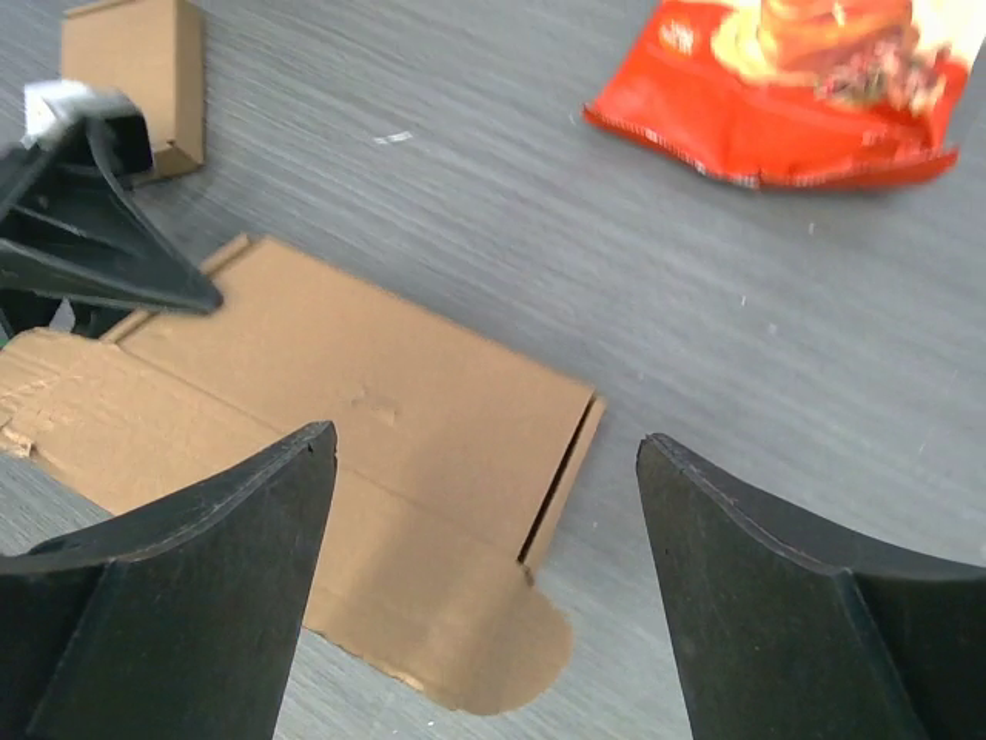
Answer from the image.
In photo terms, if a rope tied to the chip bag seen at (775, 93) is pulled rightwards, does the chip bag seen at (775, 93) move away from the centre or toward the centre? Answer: Away from the centre.
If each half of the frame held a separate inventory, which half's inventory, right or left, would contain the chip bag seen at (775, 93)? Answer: Right.
